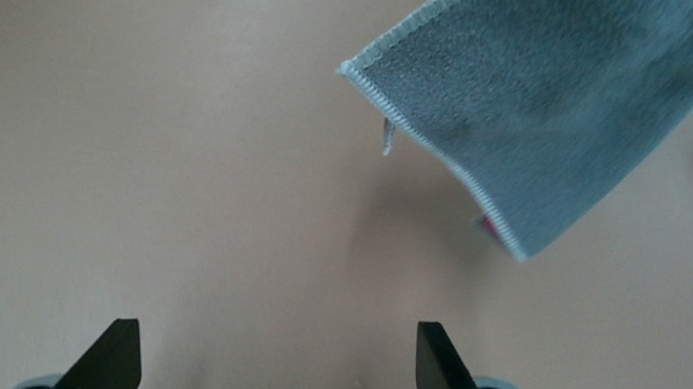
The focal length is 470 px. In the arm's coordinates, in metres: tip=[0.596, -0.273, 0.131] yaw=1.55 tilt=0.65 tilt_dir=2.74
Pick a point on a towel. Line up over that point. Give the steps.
Towel: pixel (541, 76)
Where the gripper would land: (234, 365)
Error right in the image: about 0.112 m
Error up in the image: about 0.108 m
Image right, in the arm's axes = (cos(yaw), sin(yaw)) = (cos(1.55), sin(1.55)) = (0.021, 1.000)
Image up, in the arm's axes = (-sin(yaw), cos(yaw)) = (-1.000, 0.021)
Move = error right * image right + error up * image up = 0.112 * (0.021, 1.000) + 0.108 * (-1.000, 0.021) = (-0.106, 0.114) m
New position = tip + move = (0.596, -0.273) + (-0.106, 0.114) = (0.490, -0.159) m
Distance to move = sqrt((-0.106)^2 + 0.114^2) = 0.156 m
Lined up before moving (within 0.02 m)? 0.156 >= 0.02, so no
